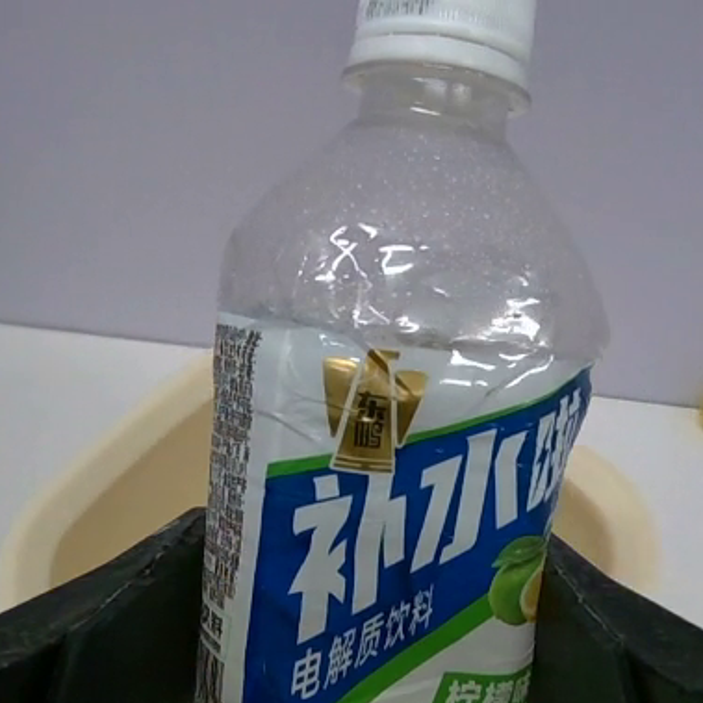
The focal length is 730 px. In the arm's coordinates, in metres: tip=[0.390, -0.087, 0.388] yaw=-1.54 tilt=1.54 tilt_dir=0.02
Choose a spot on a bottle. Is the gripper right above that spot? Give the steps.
Bottle: pixel (414, 332)
Going straight down, the gripper lands at: (365, 533)
Error right in the picture ≈ -0.003 m
Error up in the picture ≈ -0.005 m, ignoring height (the point only appears above the landing spot because of the viewpoint)
Picture right, in the arm's axes = (cos(yaw), sin(yaw)) = (cos(-1.54), sin(-1.54)) = (0.031, -1.000)
Picture up, in the arm's axes = (-sin(yaw), cos(yaw)) = (1.000, 0.031)
Move = error right × picture right + error up × picture up = -0.003 × (0.031, -1.000) + (-0.005) × (1.000, 0.031) = (-0.005, 0.003) m
New position = tip + move = (0.390, -0.087) + (-0.005, 0.003) = (0.385, -0.084) m
Distance to move = √((-0.005)² + 0.003²) = 0.006 m
Lined up (within 0.02 m)? 0.006 < 0.02, so yes
